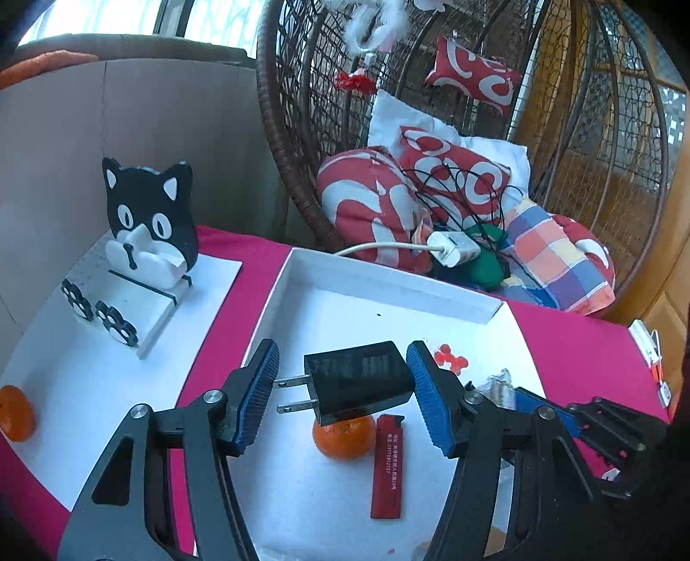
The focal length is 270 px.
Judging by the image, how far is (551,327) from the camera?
320mm

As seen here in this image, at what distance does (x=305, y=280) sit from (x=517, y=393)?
21.1 centimetres

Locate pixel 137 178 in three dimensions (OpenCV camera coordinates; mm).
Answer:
(-170, -87, 161)

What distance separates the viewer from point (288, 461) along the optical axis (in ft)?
0.465

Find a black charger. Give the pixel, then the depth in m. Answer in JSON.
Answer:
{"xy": [357, 379], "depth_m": 0.102}

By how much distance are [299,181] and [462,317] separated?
249 mm

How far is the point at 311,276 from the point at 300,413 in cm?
13.4

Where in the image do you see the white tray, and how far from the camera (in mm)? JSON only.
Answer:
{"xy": [380, 290], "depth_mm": 270}

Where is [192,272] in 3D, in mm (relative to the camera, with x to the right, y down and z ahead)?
(-153, -11, 244)

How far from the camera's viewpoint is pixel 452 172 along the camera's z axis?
636 mm

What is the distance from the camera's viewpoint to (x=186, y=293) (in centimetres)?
22.2

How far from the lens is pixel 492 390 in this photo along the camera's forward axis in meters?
0.127

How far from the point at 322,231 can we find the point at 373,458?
0.847 ft

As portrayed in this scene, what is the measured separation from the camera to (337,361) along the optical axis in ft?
0.350

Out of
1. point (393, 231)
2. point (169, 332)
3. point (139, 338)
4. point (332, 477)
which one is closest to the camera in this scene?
point (332, 477)

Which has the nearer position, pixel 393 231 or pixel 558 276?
pixel 393 231

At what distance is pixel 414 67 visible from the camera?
614 mm

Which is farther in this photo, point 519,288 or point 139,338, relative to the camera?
point 519,288

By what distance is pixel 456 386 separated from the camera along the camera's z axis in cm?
8.0
